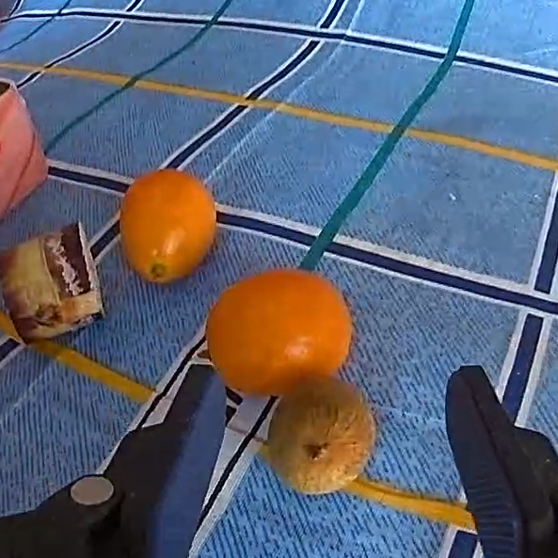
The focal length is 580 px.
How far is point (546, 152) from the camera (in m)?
0.241
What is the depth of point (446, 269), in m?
0.193
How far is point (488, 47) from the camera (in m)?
0.303
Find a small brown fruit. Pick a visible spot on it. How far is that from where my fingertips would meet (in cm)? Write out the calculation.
Where the fingertips would meet: pixel (336, 389), depth ≈ 12.9 cm
Small brown fruit: pixel (322, 434), depth ≈ 12.7 cm
Ahead = object depth - fingertip depth = 12.7 - 12.9 = -0.2 cm
Right of the fingertips ≈ -0.3 cm
Down from the fingertips ≈ 1.0 cm
Total distance = √(ahead² + right² + down²) = √((-0.2)² + (-0.3)² + 1.0²) = 1.1 cm
